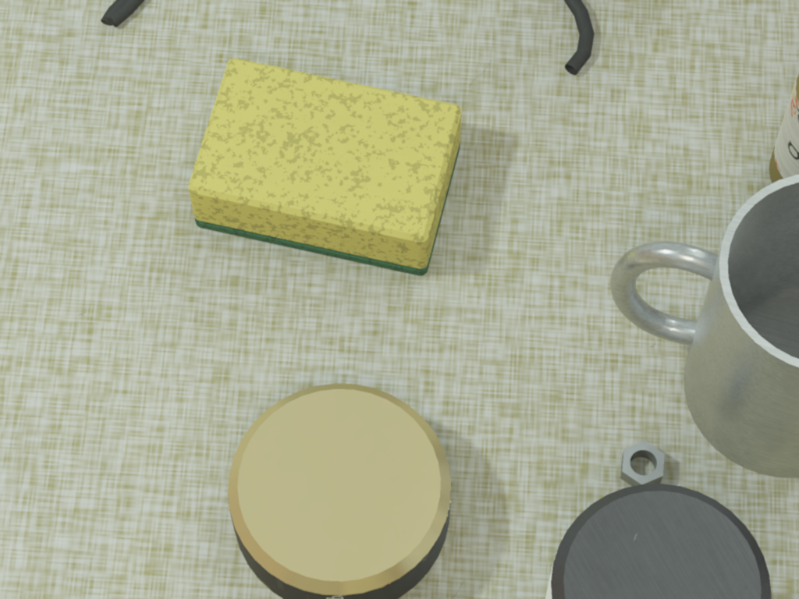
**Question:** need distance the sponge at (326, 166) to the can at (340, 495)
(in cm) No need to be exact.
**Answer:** From the sponge at (326, 166) to the can at (340, 495) it is 14 cm.

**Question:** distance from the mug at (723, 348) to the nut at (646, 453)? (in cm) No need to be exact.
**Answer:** Between the mug at (723, 348) and the nut at (646, 453), the distance is 8 cm.

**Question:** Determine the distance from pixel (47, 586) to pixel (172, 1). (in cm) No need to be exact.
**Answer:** Measured in 3D, the distance from pixel (47, 586) to pixel (172, 1) is 27 cm.

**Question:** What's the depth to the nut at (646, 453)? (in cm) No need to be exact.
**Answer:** The camera is separated from the nut at (646, 453) by 84 cm.

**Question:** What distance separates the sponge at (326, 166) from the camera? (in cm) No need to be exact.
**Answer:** Judging by eye, the sponge at (326, 166) is 86 cm from the camera.

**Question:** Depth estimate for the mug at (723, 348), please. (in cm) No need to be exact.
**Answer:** Looking through the camera, the mug at (723, 348) is about 78 cm away.

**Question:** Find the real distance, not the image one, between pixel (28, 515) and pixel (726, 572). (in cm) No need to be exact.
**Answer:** The direct distance between pixel (28, 515) and pixel (726, 572) works out to 28 cm.

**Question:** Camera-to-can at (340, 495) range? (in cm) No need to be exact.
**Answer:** From the viewpoint of this photo, the can at (340, 495) is 80 cm away.

